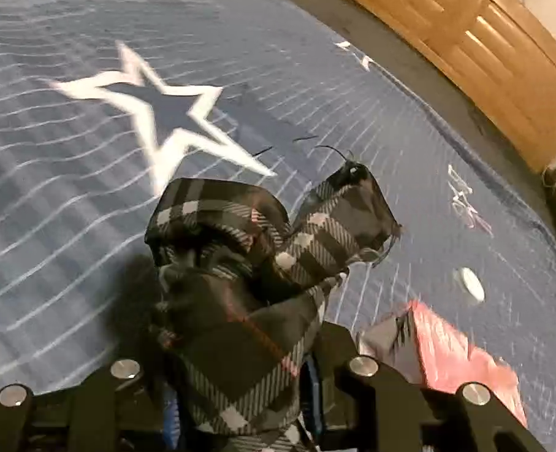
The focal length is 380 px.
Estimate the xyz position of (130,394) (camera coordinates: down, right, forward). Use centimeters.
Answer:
(3.8, -3.2, 7.3)

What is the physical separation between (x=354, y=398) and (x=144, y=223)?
0.111 metres

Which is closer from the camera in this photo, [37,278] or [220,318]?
[220,318]

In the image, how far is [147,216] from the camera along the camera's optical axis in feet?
0.503

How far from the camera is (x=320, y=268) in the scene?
9.1 centimetres

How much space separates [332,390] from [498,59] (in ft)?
5.780

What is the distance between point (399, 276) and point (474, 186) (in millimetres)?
420

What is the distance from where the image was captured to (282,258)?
0.089 metres

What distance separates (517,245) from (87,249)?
601 mm

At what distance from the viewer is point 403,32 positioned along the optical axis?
1446 mm

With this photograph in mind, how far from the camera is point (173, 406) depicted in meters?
0.073

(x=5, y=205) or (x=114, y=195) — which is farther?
(x=114, y=195)

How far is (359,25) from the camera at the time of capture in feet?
3.364

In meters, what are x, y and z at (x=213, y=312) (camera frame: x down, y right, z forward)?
(0.020, -0.014, 0.083)

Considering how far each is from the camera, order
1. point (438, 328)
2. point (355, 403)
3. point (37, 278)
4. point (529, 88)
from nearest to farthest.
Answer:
point (355, 403), point (37, 278), point (438, 328), point (529, 88)

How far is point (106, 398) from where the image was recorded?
68mm

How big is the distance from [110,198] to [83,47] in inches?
5.24

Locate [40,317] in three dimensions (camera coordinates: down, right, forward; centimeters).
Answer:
(3.1, -7.7, 10.3)

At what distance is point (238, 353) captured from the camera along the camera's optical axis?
0.077m

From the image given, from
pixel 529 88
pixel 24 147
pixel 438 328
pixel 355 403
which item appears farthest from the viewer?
pixel 529 88

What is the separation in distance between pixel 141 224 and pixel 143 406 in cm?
9.2

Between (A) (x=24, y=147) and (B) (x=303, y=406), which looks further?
(A) (x=24, y=147)

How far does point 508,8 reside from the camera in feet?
4.027
